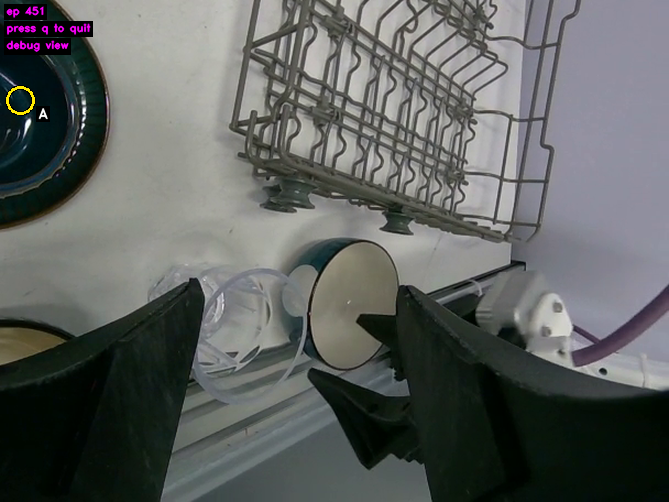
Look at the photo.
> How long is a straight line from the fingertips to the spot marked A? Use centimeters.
20.3 centimetres
